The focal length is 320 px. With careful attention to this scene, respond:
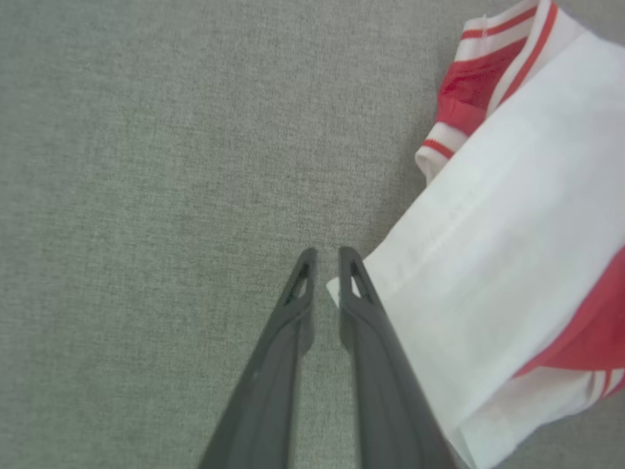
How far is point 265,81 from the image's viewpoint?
0.15m

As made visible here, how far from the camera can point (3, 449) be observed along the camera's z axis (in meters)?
0.12

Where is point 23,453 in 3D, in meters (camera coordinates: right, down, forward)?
(-0.118, 0.089, 0.122)

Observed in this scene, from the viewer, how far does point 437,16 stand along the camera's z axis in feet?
0.56

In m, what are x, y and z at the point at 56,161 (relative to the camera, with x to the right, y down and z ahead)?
(-0.108, -0.031, 0.135)

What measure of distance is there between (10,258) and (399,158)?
0.567 ft

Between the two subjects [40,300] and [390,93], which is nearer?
[40,300]

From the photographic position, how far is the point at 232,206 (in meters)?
0.14

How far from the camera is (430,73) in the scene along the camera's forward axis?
0.16 metres

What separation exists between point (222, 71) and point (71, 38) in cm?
7.0

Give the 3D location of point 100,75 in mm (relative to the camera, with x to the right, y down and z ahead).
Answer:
(-94, -71, 143)

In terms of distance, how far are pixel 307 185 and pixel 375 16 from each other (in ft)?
0.32

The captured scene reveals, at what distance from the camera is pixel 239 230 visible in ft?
0.46

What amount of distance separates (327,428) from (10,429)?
13.0 centimetres

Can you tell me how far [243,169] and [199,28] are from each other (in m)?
0.07

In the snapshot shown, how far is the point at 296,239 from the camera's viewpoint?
0.14m

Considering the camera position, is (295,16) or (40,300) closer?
(40,300)

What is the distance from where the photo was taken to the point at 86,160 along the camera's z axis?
0.14 meters

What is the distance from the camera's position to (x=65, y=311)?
128 mm

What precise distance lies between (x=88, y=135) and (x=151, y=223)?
0.05 meters
